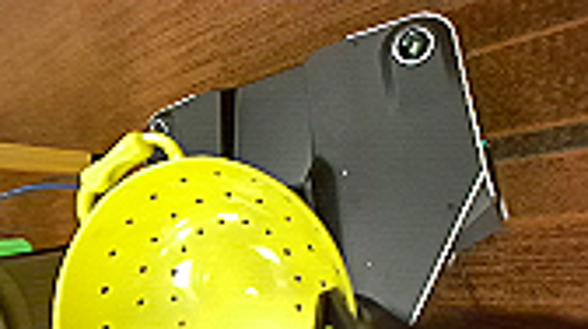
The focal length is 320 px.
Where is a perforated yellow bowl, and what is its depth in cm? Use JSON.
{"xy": [204, 250], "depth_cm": 14.8}
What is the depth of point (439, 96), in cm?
43.0
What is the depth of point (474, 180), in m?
0.39
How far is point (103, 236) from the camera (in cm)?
13.0
